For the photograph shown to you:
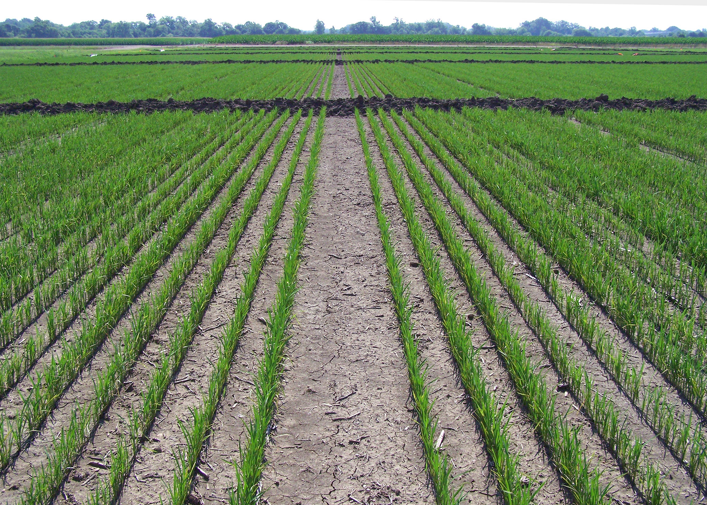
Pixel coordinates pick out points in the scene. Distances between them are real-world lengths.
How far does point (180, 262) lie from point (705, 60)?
158ft

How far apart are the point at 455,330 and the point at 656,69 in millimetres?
32229

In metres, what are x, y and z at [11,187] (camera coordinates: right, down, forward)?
(-4.89, -0.93, 6.55)

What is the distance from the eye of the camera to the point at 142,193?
21.8 ft

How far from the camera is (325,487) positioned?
91.9 inches

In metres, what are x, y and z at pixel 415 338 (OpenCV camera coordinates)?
(0.48, 0.66, 3.55)

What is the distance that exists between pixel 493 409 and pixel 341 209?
4.13 m

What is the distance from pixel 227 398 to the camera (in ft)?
9.62

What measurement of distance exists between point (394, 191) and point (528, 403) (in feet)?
15.5

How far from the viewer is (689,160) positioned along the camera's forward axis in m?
8.29

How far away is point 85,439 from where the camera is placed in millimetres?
2583

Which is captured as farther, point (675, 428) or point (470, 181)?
point (470, 181)

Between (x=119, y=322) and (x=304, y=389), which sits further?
(x=119, y=322)

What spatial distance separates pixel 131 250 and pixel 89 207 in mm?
1572

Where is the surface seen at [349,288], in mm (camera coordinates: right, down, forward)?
(-42, 340, 4361)

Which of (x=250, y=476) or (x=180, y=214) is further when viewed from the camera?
(x=180, y=214)

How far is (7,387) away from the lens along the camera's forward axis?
2.96 metres

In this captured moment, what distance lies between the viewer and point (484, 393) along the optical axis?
2.85 m

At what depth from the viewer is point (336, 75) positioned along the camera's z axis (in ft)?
84.4

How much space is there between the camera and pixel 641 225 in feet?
17.1

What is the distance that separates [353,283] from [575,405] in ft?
7.29

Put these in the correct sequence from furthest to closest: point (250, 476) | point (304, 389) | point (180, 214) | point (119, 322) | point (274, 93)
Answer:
point (274, 93)
point (180, 214)
point (119, 322)
point (304, 389)
point (250, 476)

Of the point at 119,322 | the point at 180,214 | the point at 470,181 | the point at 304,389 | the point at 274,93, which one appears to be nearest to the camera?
the point at 304,389
